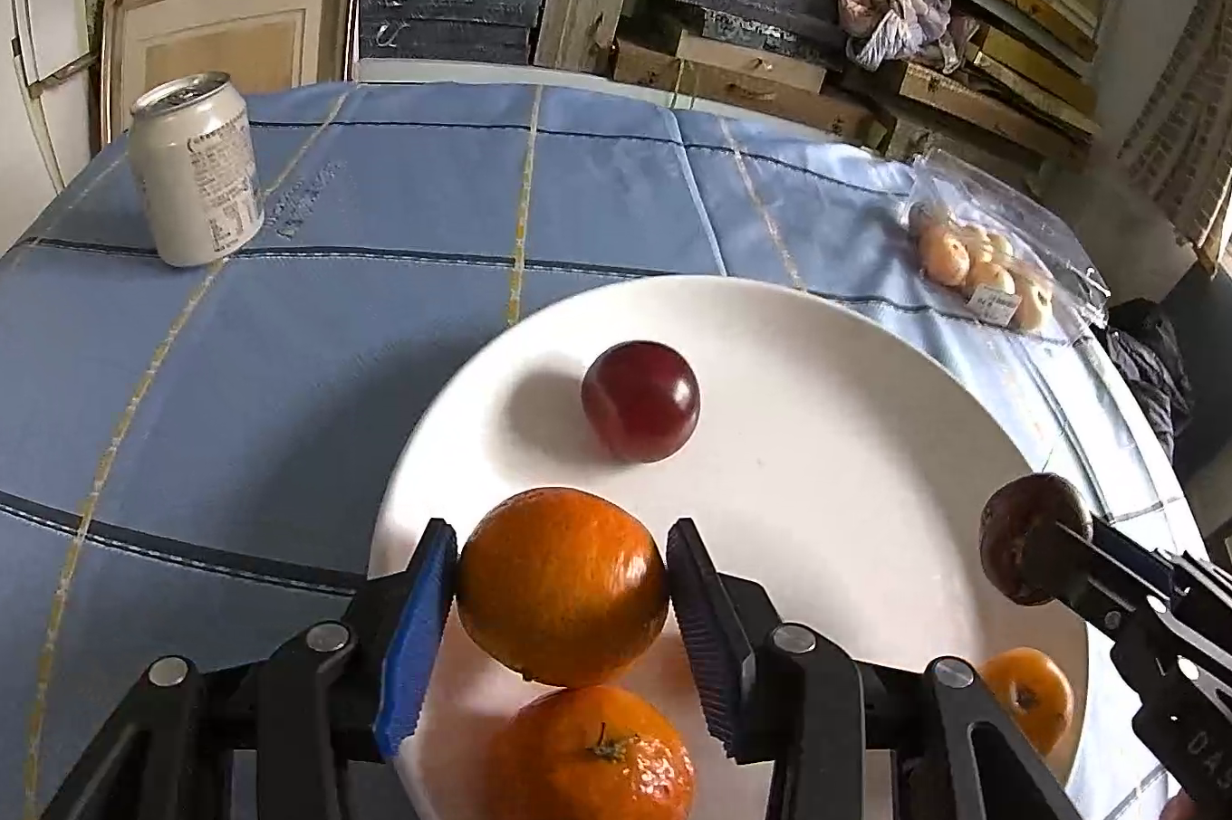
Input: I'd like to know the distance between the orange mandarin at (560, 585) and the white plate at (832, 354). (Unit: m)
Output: 0.178 metres
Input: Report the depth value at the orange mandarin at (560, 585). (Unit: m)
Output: 0.103 metres
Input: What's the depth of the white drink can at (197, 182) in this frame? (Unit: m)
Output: 0.206 metres
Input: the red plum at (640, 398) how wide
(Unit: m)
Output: 0.038 metres
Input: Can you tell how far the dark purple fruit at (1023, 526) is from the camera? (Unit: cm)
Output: 12.1 centimetres
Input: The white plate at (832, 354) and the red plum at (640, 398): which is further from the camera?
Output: the white plate
